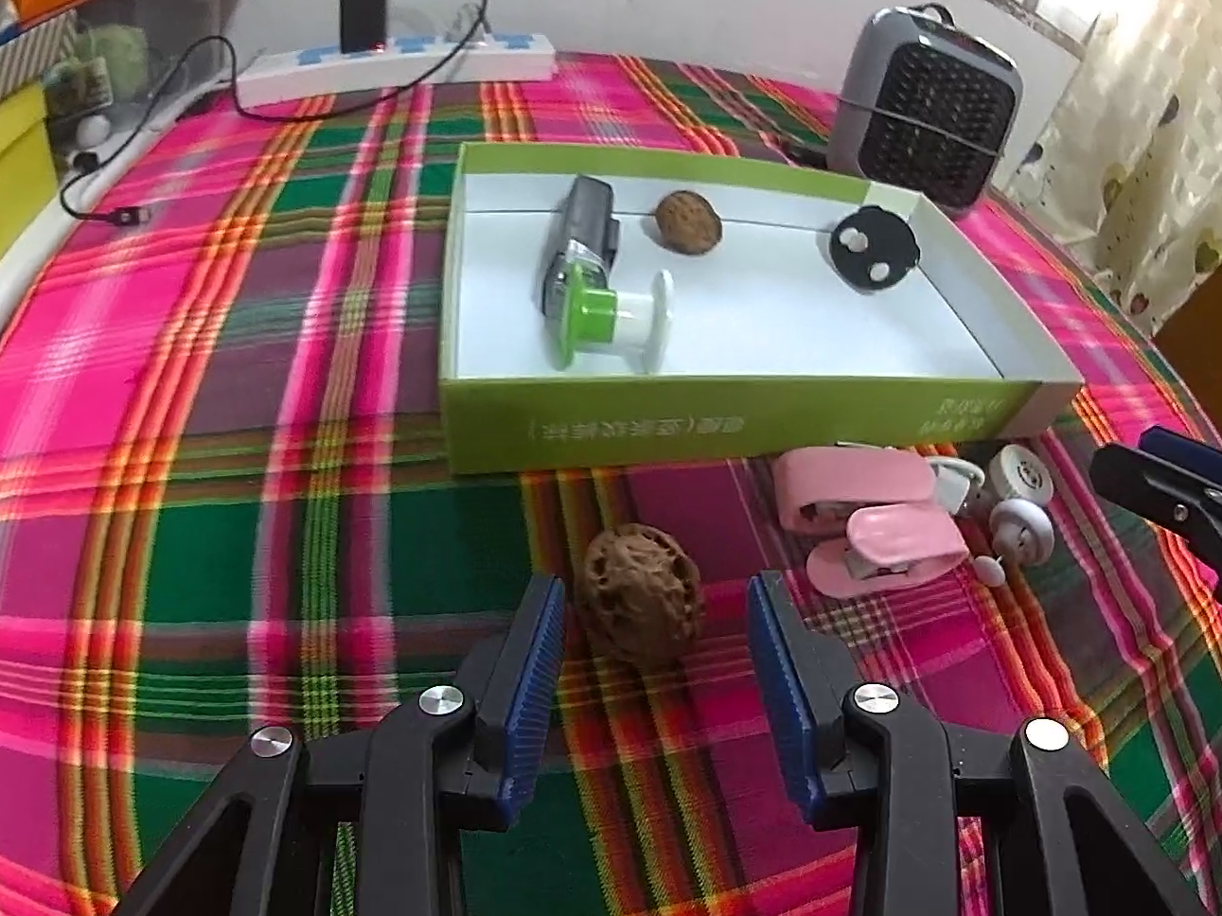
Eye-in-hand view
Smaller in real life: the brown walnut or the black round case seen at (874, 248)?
the brown walnut
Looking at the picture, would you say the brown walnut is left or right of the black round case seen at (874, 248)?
left
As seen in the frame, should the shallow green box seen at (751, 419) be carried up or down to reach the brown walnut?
down
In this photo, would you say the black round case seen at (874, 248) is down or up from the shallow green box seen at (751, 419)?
up
